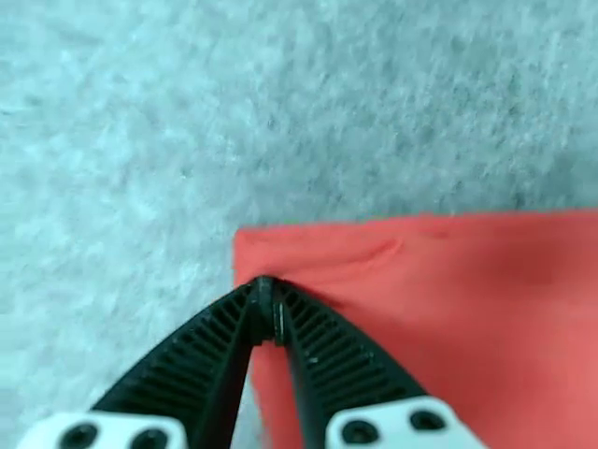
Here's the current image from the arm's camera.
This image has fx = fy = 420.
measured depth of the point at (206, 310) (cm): 11
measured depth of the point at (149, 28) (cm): 11
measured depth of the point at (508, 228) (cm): 12
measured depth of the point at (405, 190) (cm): 13
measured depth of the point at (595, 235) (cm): 12
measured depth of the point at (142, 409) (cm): 8
